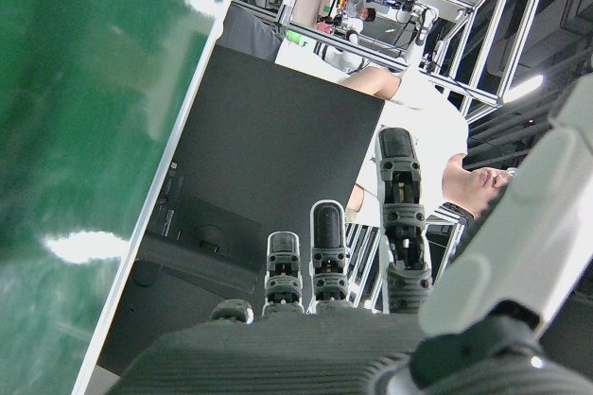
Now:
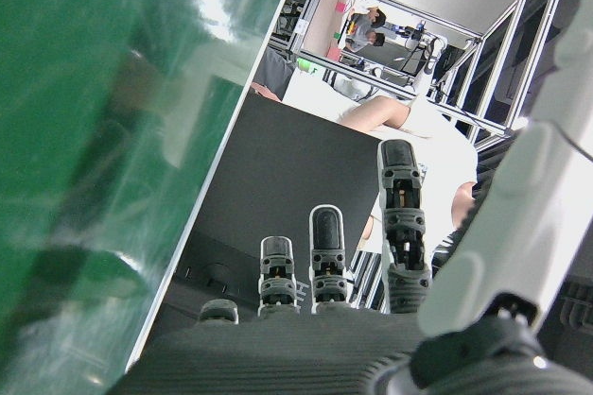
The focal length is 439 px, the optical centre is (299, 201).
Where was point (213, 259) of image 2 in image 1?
[204, 221]
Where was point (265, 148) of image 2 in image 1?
[253, 108]
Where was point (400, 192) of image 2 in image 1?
moved
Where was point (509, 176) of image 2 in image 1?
moved
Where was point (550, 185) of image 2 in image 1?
moved
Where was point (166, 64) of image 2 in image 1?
out of view
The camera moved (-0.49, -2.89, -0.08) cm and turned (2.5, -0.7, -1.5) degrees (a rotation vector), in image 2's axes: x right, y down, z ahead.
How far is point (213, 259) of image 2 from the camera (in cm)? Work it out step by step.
Match in image 1: (204, 221)
Lens distortion: small
Without the rotation = (204, 221) rotated by (-2.5, 0.7, 1.5) degrees = (209, 238)
Parallax in y = 238 - 259 = -21 px
Pixels from centre = 238 - 201 = 37 px
Depth = (focal length · move down - pixels from centre · move ahead) / parallax = (439 · (-2.89) - 37 · (-0.08)) / (-21) = (-1268.71 - (-2.96)) / (-21) = -1265.75 / (-21) = 60.3 cm
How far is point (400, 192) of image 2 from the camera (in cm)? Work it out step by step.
Match in image 1: it moved, so can't triangulate
Depth ≈ 17.7 cm
